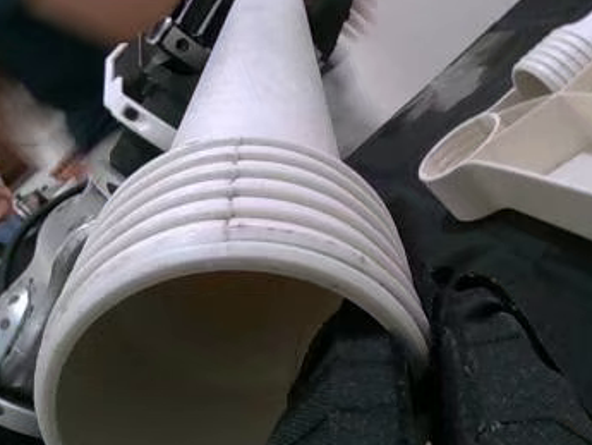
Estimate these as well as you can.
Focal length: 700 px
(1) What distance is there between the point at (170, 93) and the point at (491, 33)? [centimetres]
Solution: 48.4 centimetres.
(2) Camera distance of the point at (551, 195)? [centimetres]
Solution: 30.4 centimetres.
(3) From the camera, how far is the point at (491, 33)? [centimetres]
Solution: 72.2 centimetres.
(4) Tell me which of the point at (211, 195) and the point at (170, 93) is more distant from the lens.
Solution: The point at (170, 93).
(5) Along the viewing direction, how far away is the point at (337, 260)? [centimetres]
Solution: 7.8 centimetres.
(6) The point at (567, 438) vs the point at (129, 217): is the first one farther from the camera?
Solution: No.
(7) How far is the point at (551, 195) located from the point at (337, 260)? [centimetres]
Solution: 25.2 centimetres.
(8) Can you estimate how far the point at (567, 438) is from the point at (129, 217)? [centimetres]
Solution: 5.4 centimetres.
